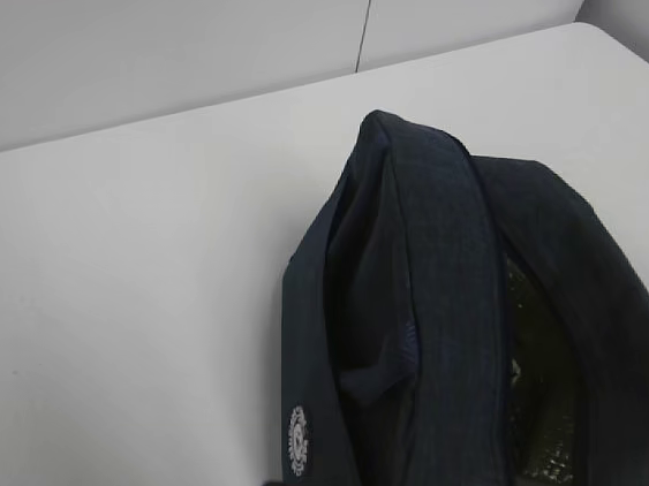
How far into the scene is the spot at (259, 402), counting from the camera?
roughly 40 centimeters
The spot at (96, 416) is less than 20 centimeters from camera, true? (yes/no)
no
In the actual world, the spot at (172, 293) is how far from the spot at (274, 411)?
roughly 12 centimeters
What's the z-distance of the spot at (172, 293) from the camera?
roughly 44 centimeters
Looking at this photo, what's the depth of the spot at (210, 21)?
roughly 51 centimeters
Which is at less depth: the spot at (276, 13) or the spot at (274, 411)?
the spot at (274, 411)
